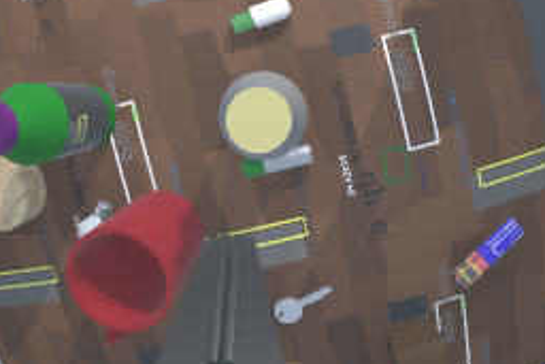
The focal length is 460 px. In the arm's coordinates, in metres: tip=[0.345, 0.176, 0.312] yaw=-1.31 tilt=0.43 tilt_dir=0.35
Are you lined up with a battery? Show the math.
Battery: at (279, 165)
Where the gripper would land: (266, 151)
Gap right in the image ≈ 0.010 m
Gap up in the image ≈ -0.009 m
Image right, in the arm's axes = (cos(yaw), sin(yaw)) = (cos(-1.31), sin(-1.31)) = (0.258, -0.966)
Image up, in the arm's axes = (-sin(yaw), cos(yaw)) = (0.966, 0.258)
Move = gap right × image right + gap up × image up = 0.010 × (0.258, -0.966) + (-0.009) × (0.966, 0.258) = (-0.006, -0.012) m
New position = tip + move = (0.345, 0.176) + (-0.006, -0.012) = (0.339, 0.164) m
Length of the move = √((-0.006)² + (-0.012)²) = 0.013 m
Lined up (within 0.02 m)? 0.013 < 0.02, so yes
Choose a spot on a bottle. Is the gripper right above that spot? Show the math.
Bottle: at (262, 115)
Where the gripper would land: (266, 151)
Gap right in the image ≈ 0.004 m
Gap up in the image ≈ 0.032 m
Image right, in the arm's axes = (cos(yaw), sin(yaw)) = (cos(-1.31), sin(-1.31)) = (0.258, -0.966)
Image up, in the arm's axes = (-sin(yaw), cos(yaw)) = (0.966, 0.258)
Move = gap right × image right + gap up × image up = 0.004 × (0.258, -0.966) + 0.032 × (0.966, 0.258) = (0.032, 0.004) m
New position = tip + move = (0.345, 0.176) + (0.032, 0.004) = (0.377, 0.180) m
Length of the move = √(0.032² + 0.004²) = 0.032 m
Lined up (within 0.02 m)? 0.032 ≥ 0.02, so no
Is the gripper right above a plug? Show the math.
Plug: at (260, 15)
Where the gripper would land: (266, 151)
Gap right in the image ≈ -0.002 m
Gap up in the image ≈ 0.097 m
Image right, in the arm's axes = (cos(yaw), sin(yaw)) = (cos(-1.31), sin(-1.31)) = (0.258, -0.966)
Image up, in the arm's axes = (-sin(yaw), cos(yaw)) = (0.966, 0.258)
Move = gap right × image right + gap up × image up = -0.002 × (0.258, -0.966) + 0.097 × (0.966, 0.258) = (0.093, 0.027) m
New position = tip + move = (0.345, 0.176) + (0.093, 0.027) = (0.438, 0.203) m
Length of the move = √(0.093² + 0.027²) = 0.097 m
Lined up (within 0.02 m)? 0.097 ≥ 0.02, so no
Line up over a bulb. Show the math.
Bulb: at (98, 215)
Where the gripper would land: (266, 151)
Gap right in the image ≈ -0.128 m
Gap up in the image ≈ -0.049 m
Image right, in the arm's axes = (cos(yaw), sin(yaw)) = (cos(-1.31), sin(-1.31)) = (0.258, -0.966)
Image up, in the arm's axes = (-sin(yaw), cos(yaw)) = (0.966, 0.258)
Move = gap right × image right + gap up × image up = -0.128 × (0.258, -0.966) + (-0.049) × (0.966, 0.258) = (-0.080, 0.111) m
New position = tip + move = (0.345, 0.176) + (-0.080, 0.111) = (0.265, 0.287) m
Length of the move = √((-0.080)² + 0.111²) = 0.137 m
Lined up before moving (within 0.02 m)? 0.137 ≥ 0.02, so no
